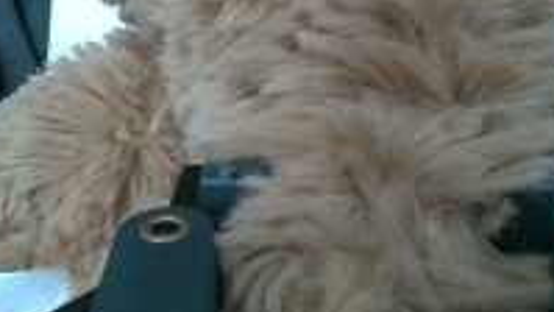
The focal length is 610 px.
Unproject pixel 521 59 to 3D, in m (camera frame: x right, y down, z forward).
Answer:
(0.036, -0.014, 0.086)

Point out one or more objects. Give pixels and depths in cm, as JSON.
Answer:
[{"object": "bear", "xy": [357, 29], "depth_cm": 8.4}]

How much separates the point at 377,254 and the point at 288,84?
1.01 inches

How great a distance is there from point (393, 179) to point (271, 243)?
1.8 centimetres

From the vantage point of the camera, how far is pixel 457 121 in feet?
0.272

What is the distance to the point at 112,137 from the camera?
11.7cm

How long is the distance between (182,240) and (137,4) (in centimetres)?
5.3

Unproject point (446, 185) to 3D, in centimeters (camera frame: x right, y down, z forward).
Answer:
(2.2, 0.4, 8.0)

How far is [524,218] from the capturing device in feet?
0.265

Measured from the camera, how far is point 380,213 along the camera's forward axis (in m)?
0.078

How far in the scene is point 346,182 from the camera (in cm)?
8.1

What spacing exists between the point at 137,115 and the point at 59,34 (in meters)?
0.174

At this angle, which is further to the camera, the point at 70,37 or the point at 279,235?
the point at 70,37

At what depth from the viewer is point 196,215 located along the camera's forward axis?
0.265ft

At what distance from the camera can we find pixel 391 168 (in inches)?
3.16

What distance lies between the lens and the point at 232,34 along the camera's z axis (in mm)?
89

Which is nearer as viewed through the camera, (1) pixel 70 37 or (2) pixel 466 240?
(2) pixel 466 240
